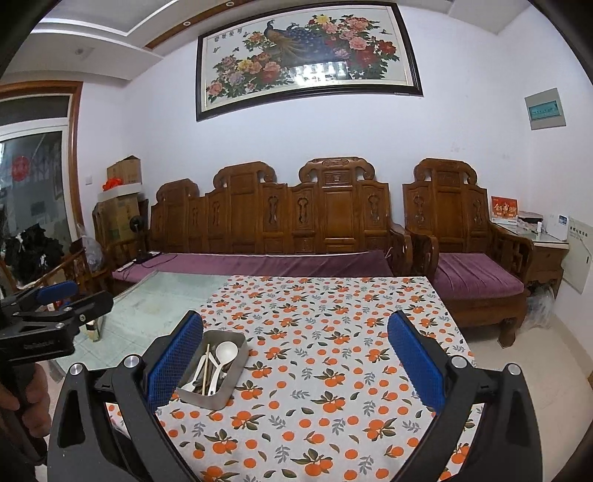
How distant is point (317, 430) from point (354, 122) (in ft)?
5.413

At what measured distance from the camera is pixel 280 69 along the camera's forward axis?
1339 millimetres

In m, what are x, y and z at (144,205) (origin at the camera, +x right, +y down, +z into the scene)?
(-1.562, -0.464, 1.969)

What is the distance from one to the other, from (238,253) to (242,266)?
0.282 meters

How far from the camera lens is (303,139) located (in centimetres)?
149.3

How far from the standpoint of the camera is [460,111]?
1.116 meters

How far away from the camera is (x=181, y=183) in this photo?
179.5 centimetres

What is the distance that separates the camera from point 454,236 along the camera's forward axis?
1.302m

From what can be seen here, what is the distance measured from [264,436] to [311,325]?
1.182ft

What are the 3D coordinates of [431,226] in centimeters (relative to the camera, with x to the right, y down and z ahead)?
(93.2, -16.0, 135.1)

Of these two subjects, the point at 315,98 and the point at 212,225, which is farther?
the point at 212,225

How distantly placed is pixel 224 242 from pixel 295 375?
1.429m

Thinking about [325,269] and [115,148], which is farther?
[115,148]

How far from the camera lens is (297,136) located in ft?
4.913

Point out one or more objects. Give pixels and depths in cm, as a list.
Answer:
- tray (234, 379): 42.3 cm

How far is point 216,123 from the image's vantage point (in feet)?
5.231

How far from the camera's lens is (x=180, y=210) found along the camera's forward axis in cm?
182.6

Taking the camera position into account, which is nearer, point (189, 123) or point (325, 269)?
point (325, 269)
